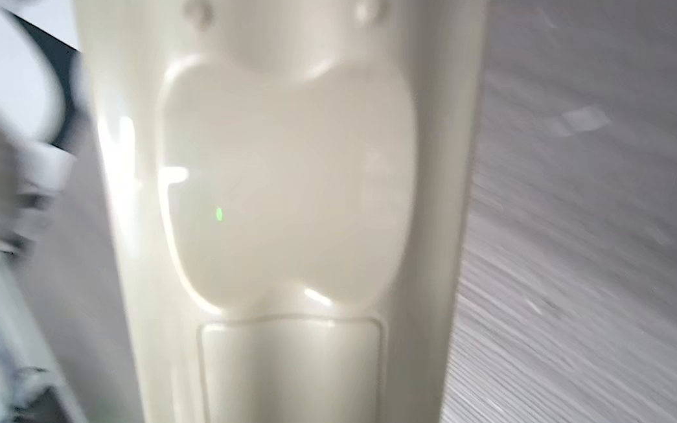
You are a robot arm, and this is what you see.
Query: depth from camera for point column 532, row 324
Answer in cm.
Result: 21.9 cm
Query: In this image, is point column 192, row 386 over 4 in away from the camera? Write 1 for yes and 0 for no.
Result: 0
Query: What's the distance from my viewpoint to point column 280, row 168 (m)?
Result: 0.052 m
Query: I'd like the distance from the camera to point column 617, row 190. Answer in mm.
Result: 217 mm
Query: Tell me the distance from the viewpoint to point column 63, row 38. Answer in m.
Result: 0.487 m
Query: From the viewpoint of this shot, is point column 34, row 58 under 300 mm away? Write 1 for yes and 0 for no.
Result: 0
